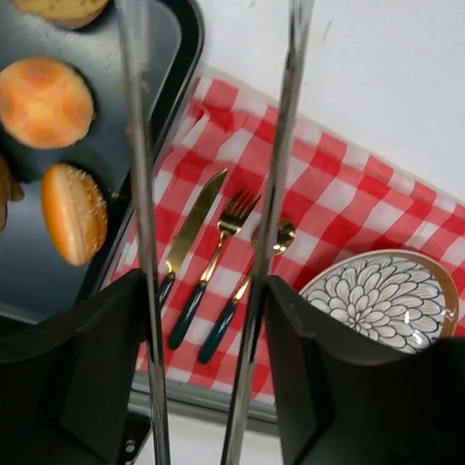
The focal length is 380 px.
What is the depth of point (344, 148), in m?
0.343
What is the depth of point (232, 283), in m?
0.385
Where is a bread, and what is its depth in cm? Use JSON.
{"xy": [74, 202], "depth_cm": 28.7}
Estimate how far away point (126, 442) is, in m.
0.445
